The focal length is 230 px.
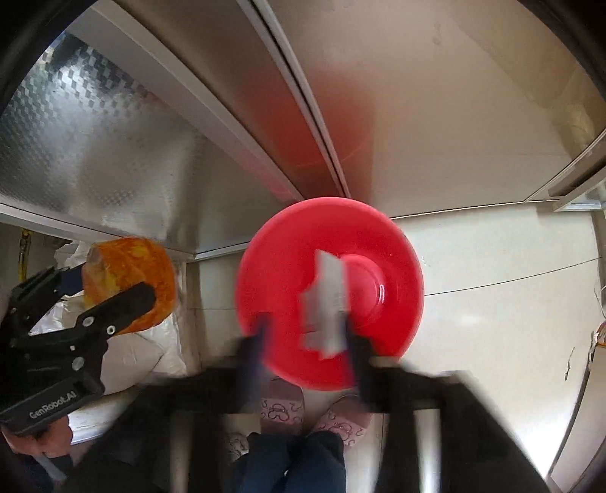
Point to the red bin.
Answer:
(394, 265)

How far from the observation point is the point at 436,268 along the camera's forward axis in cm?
40.7

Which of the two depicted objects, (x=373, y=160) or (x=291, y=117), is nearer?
(x=291, y=117)

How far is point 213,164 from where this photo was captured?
7.07 inches

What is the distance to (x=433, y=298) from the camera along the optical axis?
401 mm

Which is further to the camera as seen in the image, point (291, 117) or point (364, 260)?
point (364, 260)

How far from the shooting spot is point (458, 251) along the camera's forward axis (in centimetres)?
39.6

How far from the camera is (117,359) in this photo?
1.081 feet

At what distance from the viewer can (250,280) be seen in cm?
26.6

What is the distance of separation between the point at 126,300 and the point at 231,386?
7.1cm

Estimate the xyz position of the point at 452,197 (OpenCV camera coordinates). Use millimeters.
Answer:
(236, -97, 308)

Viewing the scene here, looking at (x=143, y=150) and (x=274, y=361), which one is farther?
(x=274, y=361)

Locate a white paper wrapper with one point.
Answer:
(325, 303)

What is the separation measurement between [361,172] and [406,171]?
5.4 cm

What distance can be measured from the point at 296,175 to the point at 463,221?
1.245 ft

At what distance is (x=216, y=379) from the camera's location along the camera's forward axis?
6.3 cm

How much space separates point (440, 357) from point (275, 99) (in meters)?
0.493

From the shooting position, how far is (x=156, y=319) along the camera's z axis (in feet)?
0.344

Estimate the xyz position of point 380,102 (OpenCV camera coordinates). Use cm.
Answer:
(5.3, -10.8, 12.9)
